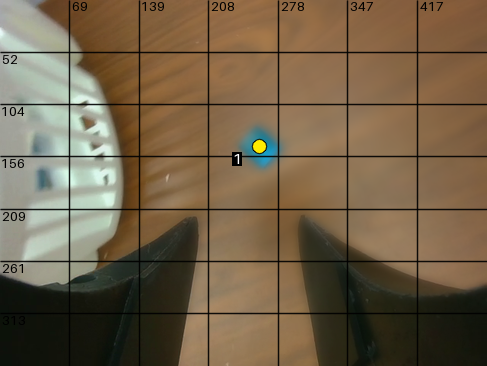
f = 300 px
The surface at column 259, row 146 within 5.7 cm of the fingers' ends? No
